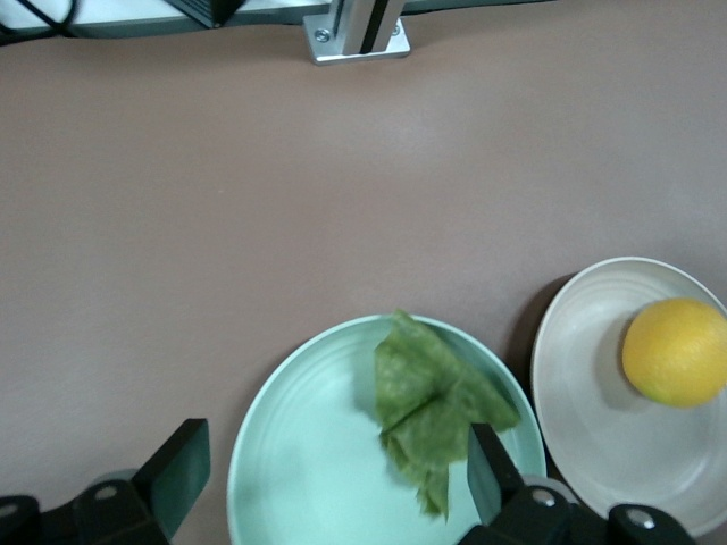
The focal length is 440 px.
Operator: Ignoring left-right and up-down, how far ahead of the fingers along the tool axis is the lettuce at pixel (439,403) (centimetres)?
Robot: 11.6 centimetres along the approach axis.
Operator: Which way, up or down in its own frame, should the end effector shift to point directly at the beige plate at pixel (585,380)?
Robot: Shift down.
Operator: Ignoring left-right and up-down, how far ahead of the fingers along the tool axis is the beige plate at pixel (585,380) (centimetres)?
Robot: 16.8 centimetres along the approach axis.
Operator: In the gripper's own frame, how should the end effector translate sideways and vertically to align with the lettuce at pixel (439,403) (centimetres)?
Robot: Go 5.6 centimetres right and 2.9 centimetres down.
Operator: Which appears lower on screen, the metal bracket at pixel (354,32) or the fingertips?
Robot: In the photo, the fingertips appear lower than the metal bracket at pixel (354,32).
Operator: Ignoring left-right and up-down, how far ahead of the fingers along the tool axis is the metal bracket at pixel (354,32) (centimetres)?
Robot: 17.8 centimetres along the approach axis.
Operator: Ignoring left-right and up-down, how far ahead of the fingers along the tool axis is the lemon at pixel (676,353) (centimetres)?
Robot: 14.0 centimetres along the approach axis.
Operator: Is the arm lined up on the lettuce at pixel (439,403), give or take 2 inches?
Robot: no
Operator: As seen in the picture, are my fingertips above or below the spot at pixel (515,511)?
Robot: In the picture, the fingertips are above the spot at pixel (515,511).
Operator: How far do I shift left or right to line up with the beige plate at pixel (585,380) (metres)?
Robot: I'd say 0.177 metres right.
